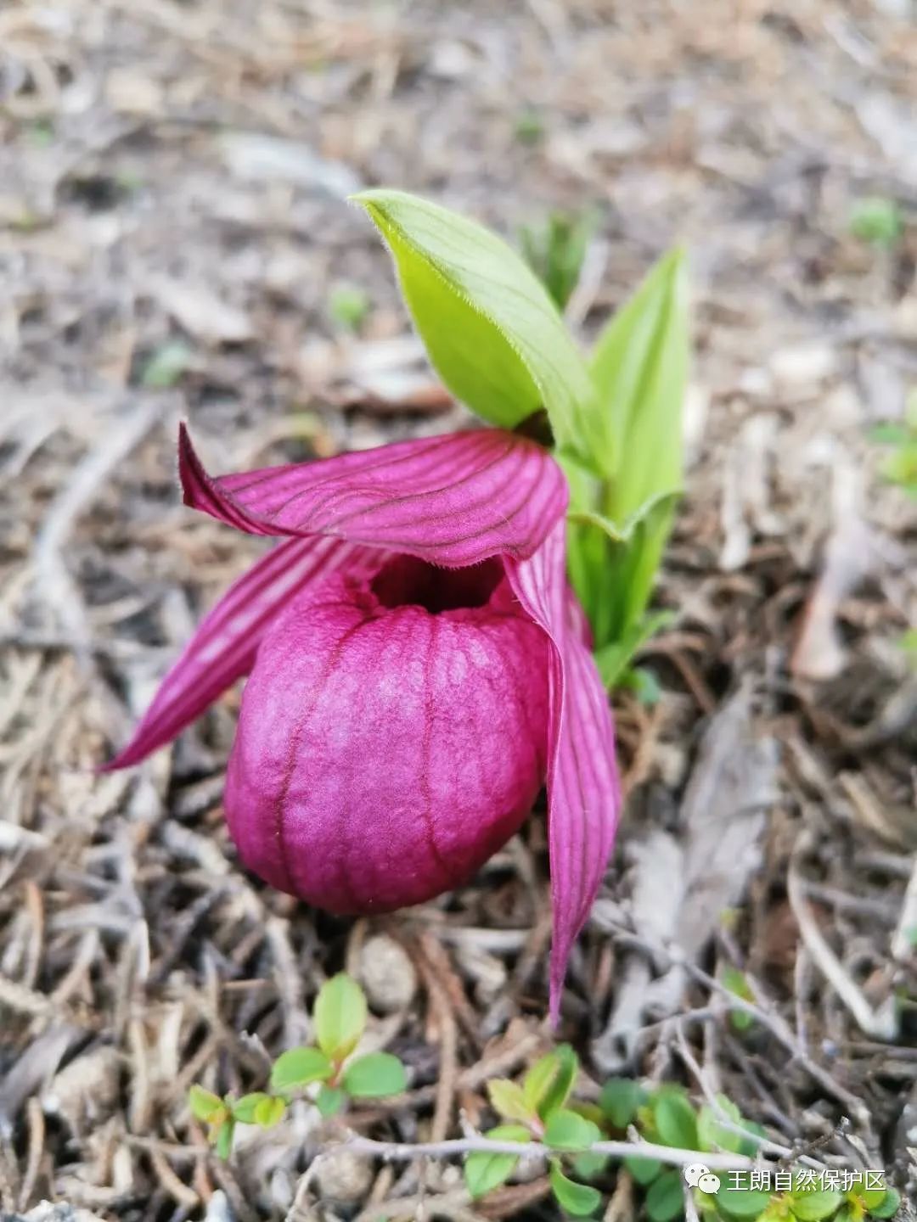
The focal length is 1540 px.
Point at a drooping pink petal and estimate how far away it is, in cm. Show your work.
Location: (572, 753)
Edges: (558, 525), (558, 1017)
Size in pixels = 1017 - 525 = 492 px
True size ≈ 6.1 cm
Distance from the camera = focal length · true size / size in pixels = 1540 · 6.1 / 492 = 19.1 cm
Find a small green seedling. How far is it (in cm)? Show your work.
Location: (311, 1071)
Edges: (208, 1135), (364, 1029)
Size in pixels = √((364 - 208)² + (1135 - 1029)²) = 189 px
True size ≈ 2.3 cm
Distance from the camera = focal length · true size / size in pixels = 1540 · 2.3 / 189 = 18.7 cm
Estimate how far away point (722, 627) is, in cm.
25.9
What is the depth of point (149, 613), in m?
0.258
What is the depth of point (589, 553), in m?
0.229
